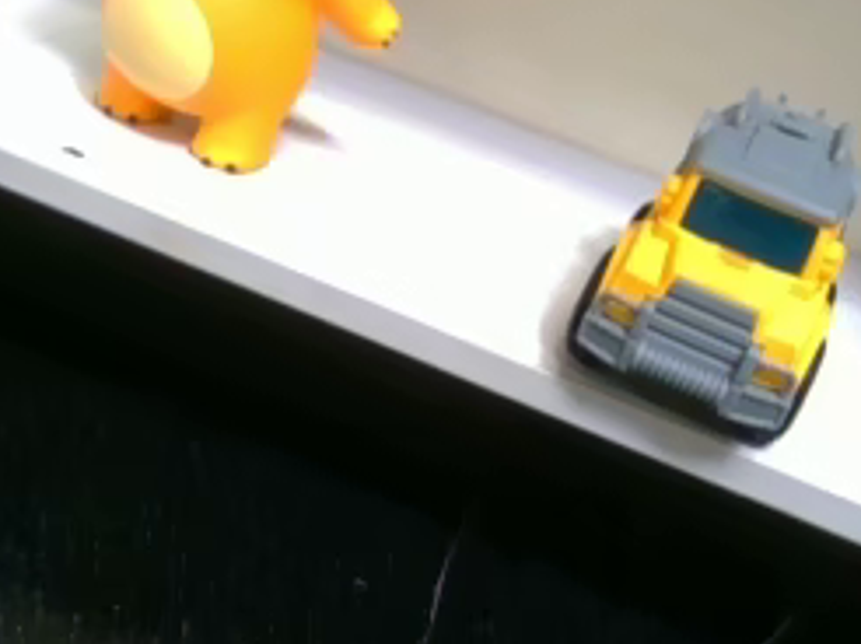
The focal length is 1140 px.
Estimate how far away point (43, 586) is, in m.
0.322
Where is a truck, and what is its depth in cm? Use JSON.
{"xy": [726, 271], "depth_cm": 27.9}
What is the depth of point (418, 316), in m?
0.311
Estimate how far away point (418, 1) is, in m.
0.457
